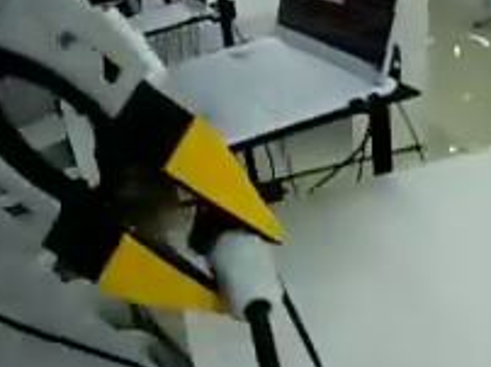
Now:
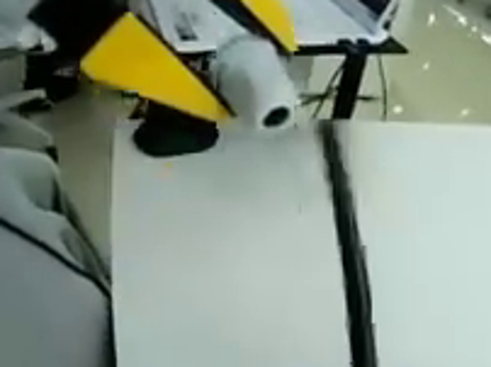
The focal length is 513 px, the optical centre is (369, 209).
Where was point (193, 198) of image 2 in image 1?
hidden
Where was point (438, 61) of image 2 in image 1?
[475, 90]
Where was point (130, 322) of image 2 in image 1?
out of view
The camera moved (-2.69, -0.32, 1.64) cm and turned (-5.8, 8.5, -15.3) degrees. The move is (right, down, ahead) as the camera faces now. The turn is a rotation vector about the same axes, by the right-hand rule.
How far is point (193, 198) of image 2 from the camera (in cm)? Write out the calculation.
Same point in image 1: hidden, so can't triangulate
Depth by eye ≈ 50.9 cm
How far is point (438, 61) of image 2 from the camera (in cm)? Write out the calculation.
Same point in image 1: (475, 90)
Lens distortion: too large to triangulate
Depth by eye ≈ 307.4 cm
